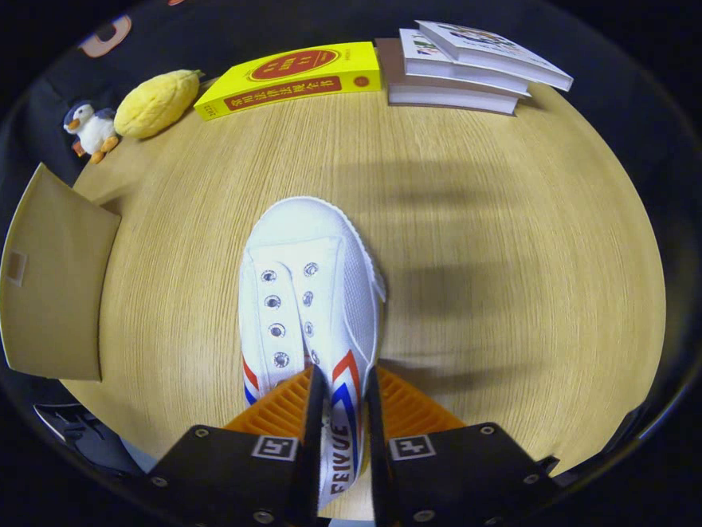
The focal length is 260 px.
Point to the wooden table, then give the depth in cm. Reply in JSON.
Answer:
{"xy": [503, 231], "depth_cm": 17.1}

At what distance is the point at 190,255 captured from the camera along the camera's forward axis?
0.698 feet

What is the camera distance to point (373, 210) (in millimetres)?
194

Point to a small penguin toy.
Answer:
(91,130)

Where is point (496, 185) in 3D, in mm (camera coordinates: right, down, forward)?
(121, -74, 185)

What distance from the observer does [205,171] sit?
25.2 centimetres

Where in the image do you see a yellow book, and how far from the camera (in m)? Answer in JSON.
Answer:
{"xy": [292, 76], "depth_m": 0.241}

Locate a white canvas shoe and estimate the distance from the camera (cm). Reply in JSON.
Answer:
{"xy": [307, 287], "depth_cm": 13.4}

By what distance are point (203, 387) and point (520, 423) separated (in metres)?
0.246

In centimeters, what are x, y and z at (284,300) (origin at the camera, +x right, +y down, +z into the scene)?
(-3.5, 2.3, 13.4)

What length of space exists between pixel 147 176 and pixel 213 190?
179 millimetres

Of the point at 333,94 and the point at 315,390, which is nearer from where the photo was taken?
the point at 315,390

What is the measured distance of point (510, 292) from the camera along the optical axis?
6.13 inches

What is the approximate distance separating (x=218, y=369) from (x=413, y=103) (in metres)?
0.347

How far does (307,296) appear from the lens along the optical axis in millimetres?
133

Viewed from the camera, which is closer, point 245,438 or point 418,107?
point 245,438

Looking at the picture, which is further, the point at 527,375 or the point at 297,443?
the point at 527,375

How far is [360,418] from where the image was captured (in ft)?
0.386

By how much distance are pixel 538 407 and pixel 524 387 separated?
2.7 centimetres

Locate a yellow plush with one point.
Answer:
(156,102)

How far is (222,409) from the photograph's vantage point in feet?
0.519

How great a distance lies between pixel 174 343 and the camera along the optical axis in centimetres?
18.5
